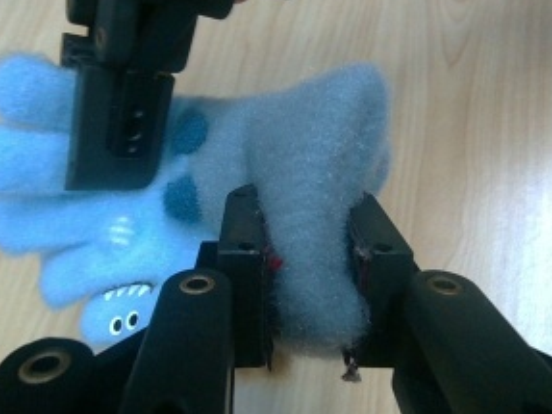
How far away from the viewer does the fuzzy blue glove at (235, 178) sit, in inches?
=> ~3.9 in
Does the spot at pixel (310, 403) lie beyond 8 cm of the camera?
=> yep
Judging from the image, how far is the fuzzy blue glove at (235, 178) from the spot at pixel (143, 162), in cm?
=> ~2.7 cm
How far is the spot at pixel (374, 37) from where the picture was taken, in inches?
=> ~10.0 in
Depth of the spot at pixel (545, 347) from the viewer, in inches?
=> ~6.9 in
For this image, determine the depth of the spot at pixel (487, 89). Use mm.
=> ~225 mm
